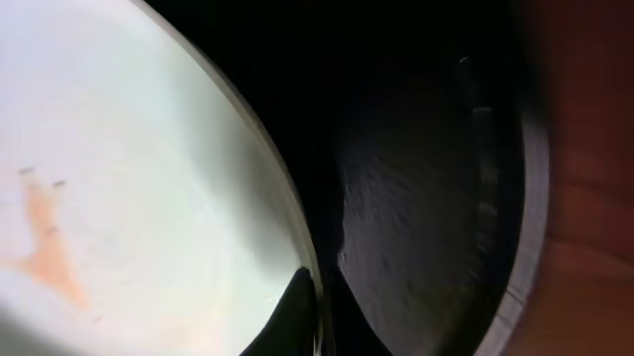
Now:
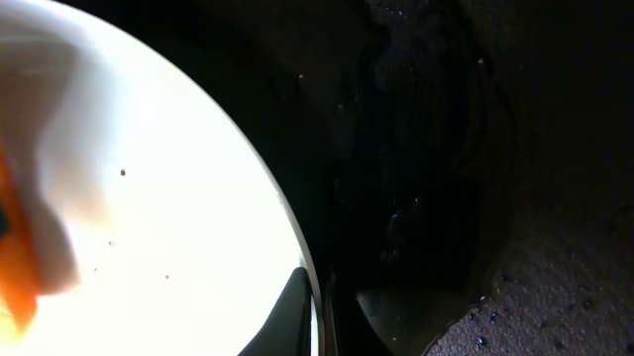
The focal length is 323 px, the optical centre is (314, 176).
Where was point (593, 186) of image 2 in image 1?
[382, 199]
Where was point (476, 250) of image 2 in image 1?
[329, 239]
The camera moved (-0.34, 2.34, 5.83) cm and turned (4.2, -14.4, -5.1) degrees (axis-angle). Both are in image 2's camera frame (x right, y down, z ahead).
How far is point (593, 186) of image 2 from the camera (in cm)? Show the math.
Match in image 1: (382, 199)
Lens distortion: small
Without the rotation = (382, 199) rotated by (-4.2, 14.4, 5.1) degrees = (471, 237)
Parallax in x = 471 - 593 = -122 px
Pixels from centre = 471 - 314 = 157 px
Depth = (focal length * move right - pixels from centre * move ahead) / parallax = (323 * (-0.34) - 157 * 5.83) / (-122) = (-109.82 - 915.31) / (-122) = -1025.13 / (-122) = 8.4 cm
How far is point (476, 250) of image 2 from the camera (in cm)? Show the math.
Match in image 1: (329, 239)
Lens distortion: small
Without the rotation = (329, 239) rotated by (-4.2, 14.4, 5.1) degrees = (407, 272)
Parallax in x = 407 - 476 = -69 px
Pixels from centre = 407 - 314 = 93 px
Depth = (focal length * move right - pixels from centre * move ahead) / parallax = (323 * (-0.34) - 93 * 5.83) / (-69) = (-109.82 - 542.19) / (-69) = -652.01 / (-69) = 9.4 cm
